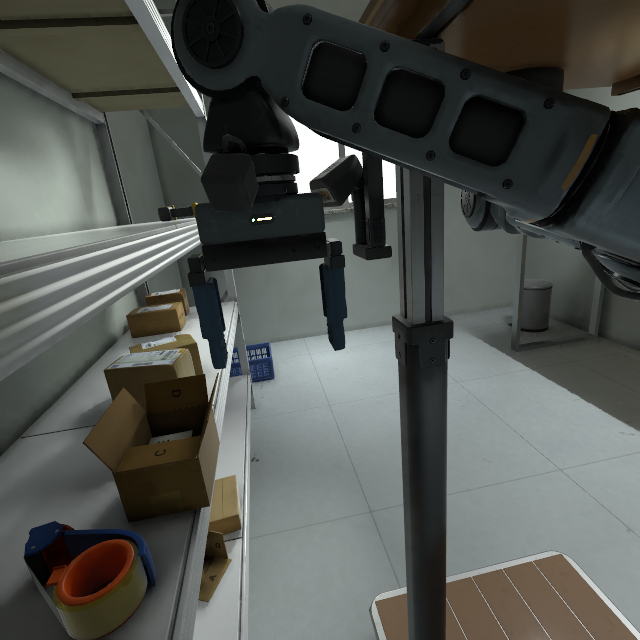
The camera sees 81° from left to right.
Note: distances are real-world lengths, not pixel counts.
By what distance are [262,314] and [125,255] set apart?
270.4 centimetres

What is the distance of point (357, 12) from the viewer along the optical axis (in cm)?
263.2

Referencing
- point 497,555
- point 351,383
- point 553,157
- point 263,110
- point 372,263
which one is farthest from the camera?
point 372,263

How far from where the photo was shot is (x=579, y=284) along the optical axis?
2.793m

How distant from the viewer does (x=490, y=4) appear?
32.8cm

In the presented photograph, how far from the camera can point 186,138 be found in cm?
267.3

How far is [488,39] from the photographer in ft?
1.335

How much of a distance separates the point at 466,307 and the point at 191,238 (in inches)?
120.14

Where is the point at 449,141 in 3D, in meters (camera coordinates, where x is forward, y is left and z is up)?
(0.235, -0.082, 0.113)

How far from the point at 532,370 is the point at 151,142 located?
2.999 metres

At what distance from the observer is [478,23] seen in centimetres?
36.4

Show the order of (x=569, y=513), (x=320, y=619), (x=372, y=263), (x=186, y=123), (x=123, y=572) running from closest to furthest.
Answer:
(x=123, y=572) < (x=320, y=619) < (x=569, y=513) < (x=186, y=123) < (x=372, y=263)

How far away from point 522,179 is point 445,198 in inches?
125.64

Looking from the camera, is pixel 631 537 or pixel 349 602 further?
pixel 631 537

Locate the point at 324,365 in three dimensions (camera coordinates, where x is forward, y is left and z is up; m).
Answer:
(2.679, -0.033, -0.329)

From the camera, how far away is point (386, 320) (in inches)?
132.07

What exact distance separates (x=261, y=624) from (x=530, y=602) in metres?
0.723

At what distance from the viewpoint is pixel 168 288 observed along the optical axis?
2524 millimetres

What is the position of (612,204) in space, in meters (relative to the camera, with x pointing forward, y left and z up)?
(0.216, -0.170, 0.067)

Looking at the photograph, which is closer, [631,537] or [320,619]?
[320,619]

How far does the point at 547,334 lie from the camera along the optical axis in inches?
110.87

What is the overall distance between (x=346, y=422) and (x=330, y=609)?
0.947m

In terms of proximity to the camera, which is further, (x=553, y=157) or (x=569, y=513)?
(x=569, y=513)
